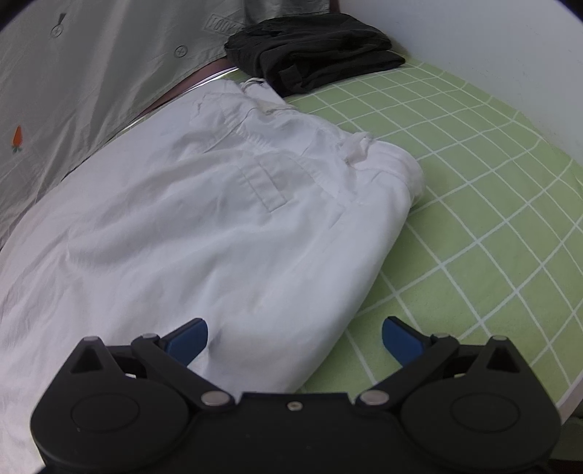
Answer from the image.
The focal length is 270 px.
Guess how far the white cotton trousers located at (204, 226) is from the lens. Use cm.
20.3 centimeters
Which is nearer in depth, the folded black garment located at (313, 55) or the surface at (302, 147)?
the surface at (302, 147)
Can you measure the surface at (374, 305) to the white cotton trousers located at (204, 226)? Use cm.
13.7 centimeters
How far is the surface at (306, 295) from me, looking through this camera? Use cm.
13.2 centimeters
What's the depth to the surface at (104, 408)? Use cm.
4.2 centimeters
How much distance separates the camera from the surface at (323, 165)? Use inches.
8.3 inches
